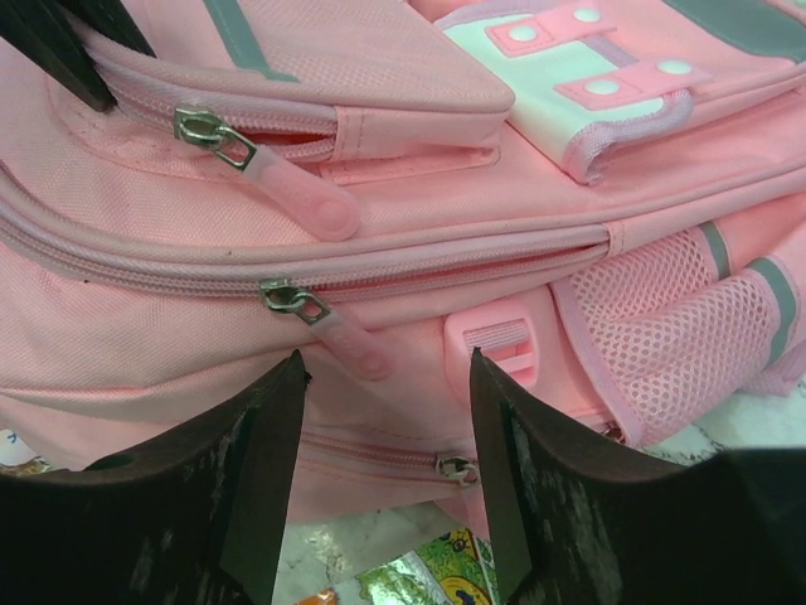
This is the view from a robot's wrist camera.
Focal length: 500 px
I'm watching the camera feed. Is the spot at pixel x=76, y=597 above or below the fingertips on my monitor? below
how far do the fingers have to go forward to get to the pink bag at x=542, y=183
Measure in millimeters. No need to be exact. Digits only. 62
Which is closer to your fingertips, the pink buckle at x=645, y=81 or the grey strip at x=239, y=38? grey strip
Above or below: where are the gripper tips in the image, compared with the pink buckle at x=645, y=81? below
